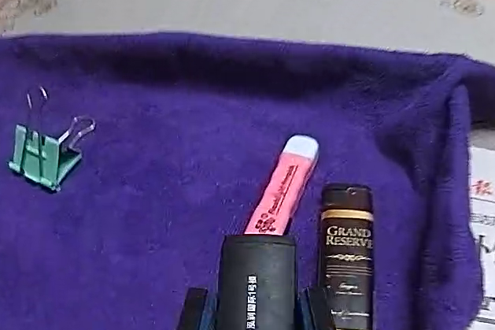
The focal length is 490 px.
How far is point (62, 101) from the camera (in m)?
0.296
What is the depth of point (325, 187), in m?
0.217
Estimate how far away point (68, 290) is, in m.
0.209
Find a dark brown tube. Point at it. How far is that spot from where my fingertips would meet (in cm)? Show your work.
Where the fingertips would meet: at (258, 315), depth ≈ 12.9 cm
Dark brown tube: at (346, 266), depth ≈ 18.9 cm
Forward = object depth - fingertip depth = 18.9 - 12.9 = 6.0 cm
Right of the fingertips ≈ 3.5 cm
Down from the fingertips ≈ -0.3 cm
Straight-line distance = sqrt(forward^2 + right^2 + down^2) = sqrt(6.0^2 + 3.5^2 + (-0.3)^2) = 7.0 cm
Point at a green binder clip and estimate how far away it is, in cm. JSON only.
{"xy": [46, 152], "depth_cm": 24.6}
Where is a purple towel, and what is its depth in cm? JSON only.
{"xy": [183, 132], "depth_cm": 26.3}
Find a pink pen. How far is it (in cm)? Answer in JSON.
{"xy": [285, 187], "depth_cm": 21.6}
